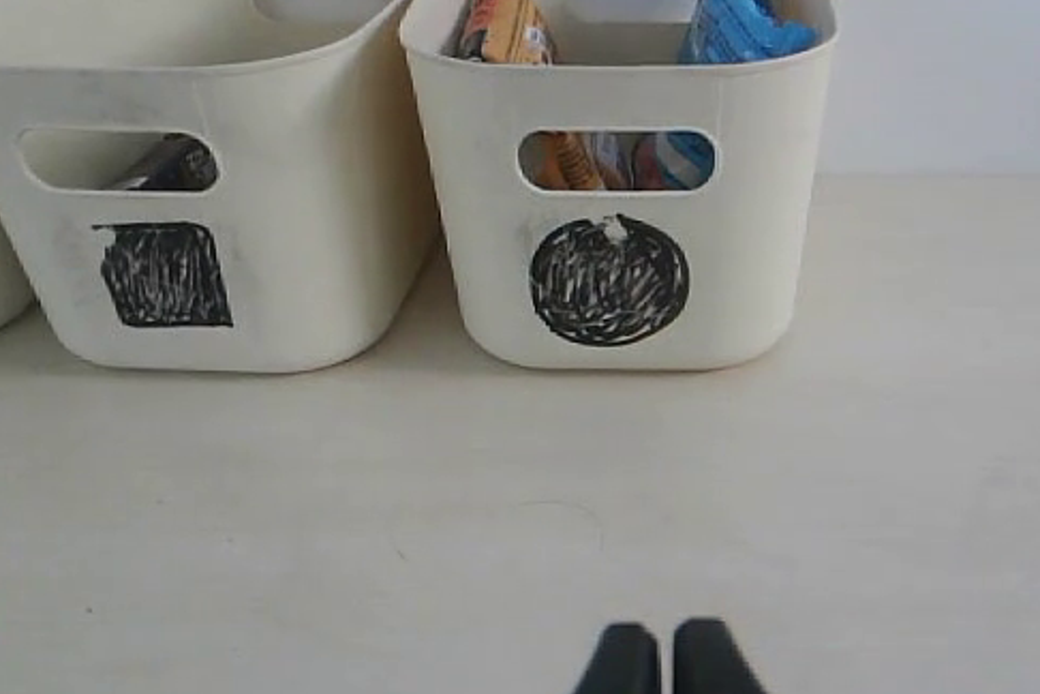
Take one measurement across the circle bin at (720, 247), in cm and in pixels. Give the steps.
Real size ≈ 15.7 cm
Edges: (433, 156), (816, 156)
Apparent size = 816 − 433 = 383 px
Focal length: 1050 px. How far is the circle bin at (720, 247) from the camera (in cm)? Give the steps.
Depth = focal length × real size ÷ apparent size = 1050 × 15.7 ÷ 383 = 43.0 cm
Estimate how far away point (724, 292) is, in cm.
45.4
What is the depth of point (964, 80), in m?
0.634
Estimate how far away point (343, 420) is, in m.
0.458
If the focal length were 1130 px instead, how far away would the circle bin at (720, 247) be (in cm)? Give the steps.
Depth = focal length × real size ÷ apparent size = 1130 × 15.7 ÷ 383 = 46.3 cm
